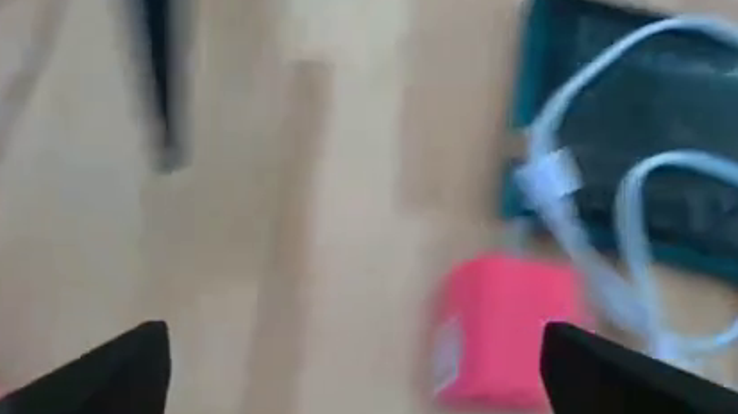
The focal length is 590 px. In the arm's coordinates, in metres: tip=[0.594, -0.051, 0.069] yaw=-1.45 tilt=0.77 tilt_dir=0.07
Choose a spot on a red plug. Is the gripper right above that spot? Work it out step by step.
Red plug: pixel (497, 332)
Where the gripper would land: (327, 404)
Gap right in the picture ≈ 0.045 m
Gap up in the picture ≈ 0.017 m
Picture right, in the arm's axes = (cos(yaw), sin(yaw)) = (cos(-1.45), sin(-1.45)) = (0.121, -0.993)
Picture up, in the arm's axes = (-sin(yaw), cos(yaw)) = (0.993, 0.121)
Move = gap right · picture right + gap up · picture up = 0.045 · (0.121, -0.993) + 0.017 · (0.993, 0.121) = (0.022, -0.043) m
Goal = tip + move = (0.594, -0.051) + (0.022, -0.043) = (0.616, -0.094) m
Length of the move = √(0.022² + (-0.043)²) = 0.048 m
Lined up (within 0.02 m)? 0.048 ≥ 0.02, so no
